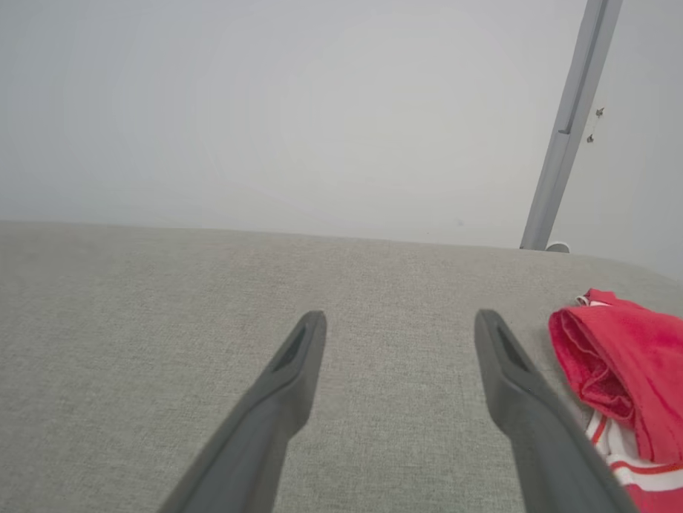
**Question:** From this vantage point, how far off is pixel column 563, row 456?
1) 11 centimetres
2) 6 centimetres
**Answer:** 2

**Question:** Give me the range from the camera to pixel column 126, row 27.
1) 49 centimetres
2) 26 centimetres
**Answer:** 1

**Question:** Pixel column 333, row 191 closer than 80 centimetres to the lens?
1) No
2) Yes
**Answer:** 2

**Question:** Tell me how far into the scene pixel column 93, row 94 sits, measured from the camera.
1) 29 centimetres
2) 99 centimetres
3) 54 centimetres
**Answer:** 3

**Question:** Which is further off, pixel column 42, row 192 or pixel column 10, row 417?
1) pixel column 10, row 417
2) pixel column 42, row 192
**Answer:** 2

**Question:** What's the depth of pixel column 360, row 95 in this frame?
1) 416 centimetres
2) 50 centimetres
3) 206 centimetres
4) 102 centimetres
**Answer:** 2

